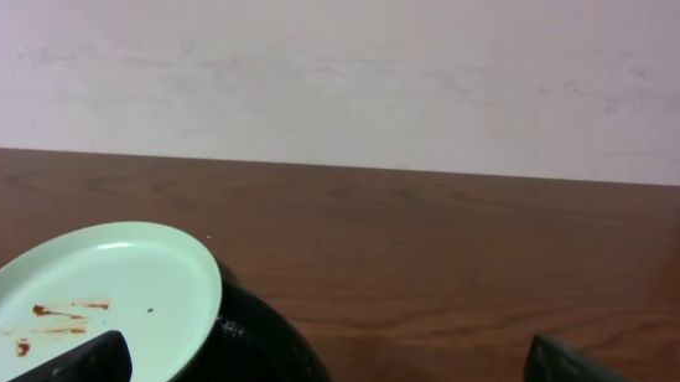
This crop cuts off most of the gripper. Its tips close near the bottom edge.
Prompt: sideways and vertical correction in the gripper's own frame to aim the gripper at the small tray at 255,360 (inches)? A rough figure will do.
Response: Move 2 inches left and 6 inches down.

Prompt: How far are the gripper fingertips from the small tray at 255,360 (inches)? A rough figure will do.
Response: Looks like 8 inches.

